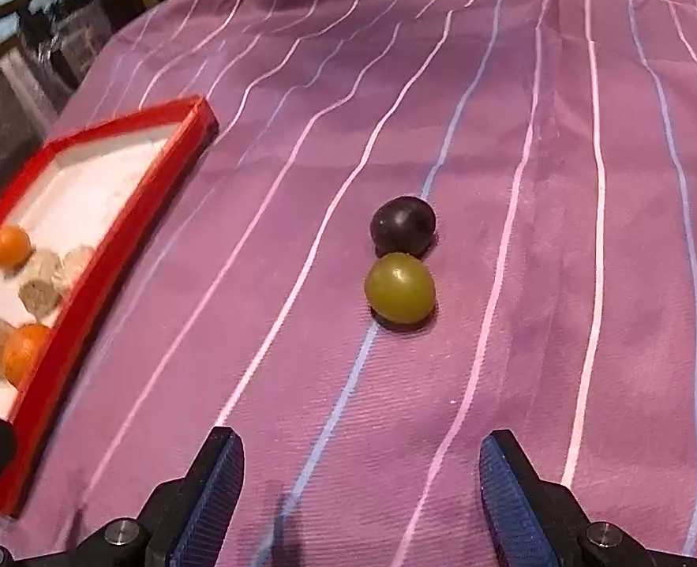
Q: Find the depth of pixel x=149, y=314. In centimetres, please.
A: 22.8
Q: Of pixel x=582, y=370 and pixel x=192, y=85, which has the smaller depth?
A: pixel x=582, y=370
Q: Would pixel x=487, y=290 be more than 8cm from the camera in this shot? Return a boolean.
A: true
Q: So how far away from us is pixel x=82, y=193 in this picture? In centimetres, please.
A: 34.5
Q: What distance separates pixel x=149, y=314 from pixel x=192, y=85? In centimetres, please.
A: 25.1
